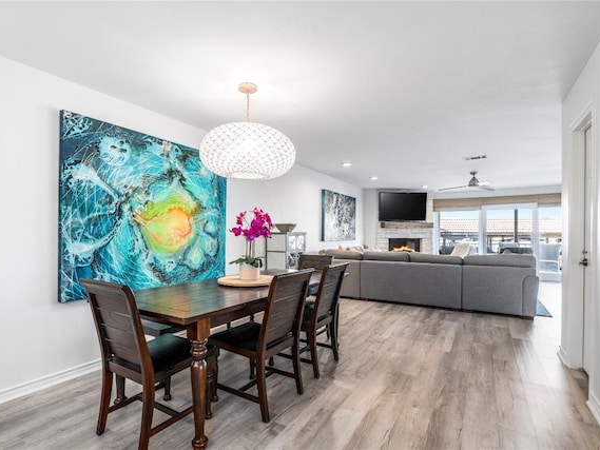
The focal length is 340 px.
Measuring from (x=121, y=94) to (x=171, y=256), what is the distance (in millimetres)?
1531

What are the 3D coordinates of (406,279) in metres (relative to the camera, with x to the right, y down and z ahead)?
(1.58, 0.82, 5.13)

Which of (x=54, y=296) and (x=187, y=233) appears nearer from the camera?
(x=54, y=296)

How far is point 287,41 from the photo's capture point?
2.08 m

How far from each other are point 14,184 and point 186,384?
1851 mm

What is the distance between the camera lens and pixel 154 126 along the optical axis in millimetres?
3362

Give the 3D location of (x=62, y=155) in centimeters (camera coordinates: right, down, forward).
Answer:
(-179, -52, 254)

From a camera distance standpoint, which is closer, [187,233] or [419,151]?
[187,233]

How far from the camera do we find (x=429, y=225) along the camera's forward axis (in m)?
9.47

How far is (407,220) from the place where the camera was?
9092mm

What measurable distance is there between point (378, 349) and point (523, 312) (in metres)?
2.47

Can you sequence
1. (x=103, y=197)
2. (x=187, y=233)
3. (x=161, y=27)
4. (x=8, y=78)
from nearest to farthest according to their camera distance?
(x=161, y=27) < (x=8, y=78) < (x=103, y=197) < (x=187, y=233)

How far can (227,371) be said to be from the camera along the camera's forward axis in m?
2.77

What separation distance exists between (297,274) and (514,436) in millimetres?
1471

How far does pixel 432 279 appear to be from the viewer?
16.3ft

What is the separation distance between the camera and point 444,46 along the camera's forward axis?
214 centimetres

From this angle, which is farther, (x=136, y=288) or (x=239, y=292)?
(x=136, y=288)

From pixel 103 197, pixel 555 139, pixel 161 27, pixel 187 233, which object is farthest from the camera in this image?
pixel 555 139

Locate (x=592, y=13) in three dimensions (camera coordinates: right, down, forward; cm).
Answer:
(153, -111, 182)

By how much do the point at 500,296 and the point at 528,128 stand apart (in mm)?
2158

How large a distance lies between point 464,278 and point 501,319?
2.17 ft

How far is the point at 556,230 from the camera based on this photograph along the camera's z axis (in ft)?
27.1

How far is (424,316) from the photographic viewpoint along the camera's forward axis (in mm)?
4538
